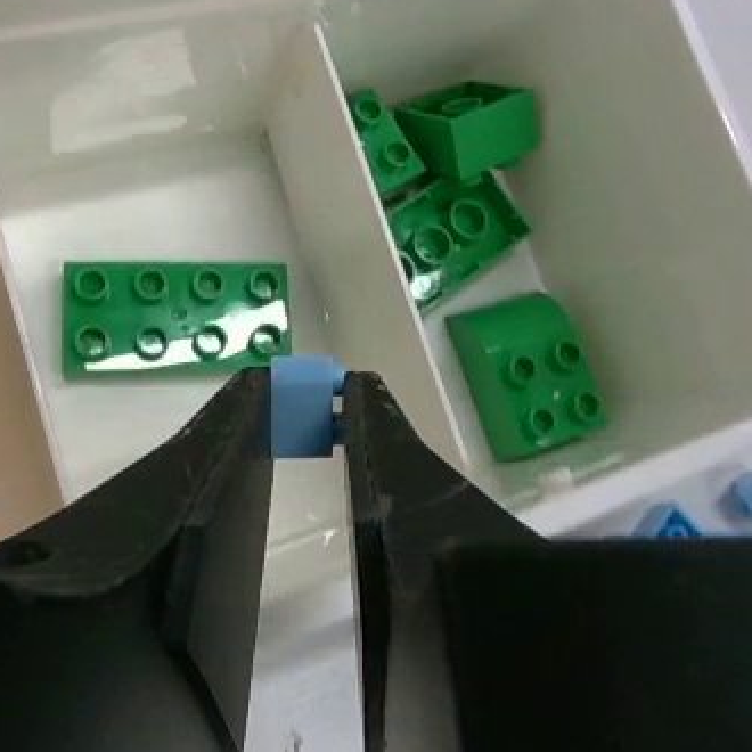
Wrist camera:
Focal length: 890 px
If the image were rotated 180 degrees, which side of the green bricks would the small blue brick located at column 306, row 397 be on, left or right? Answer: right
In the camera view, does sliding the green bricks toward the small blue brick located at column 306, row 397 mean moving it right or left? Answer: left
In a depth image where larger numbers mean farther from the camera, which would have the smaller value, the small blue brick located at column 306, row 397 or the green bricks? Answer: the small blue brick
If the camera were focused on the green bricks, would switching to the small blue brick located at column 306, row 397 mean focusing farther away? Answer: no
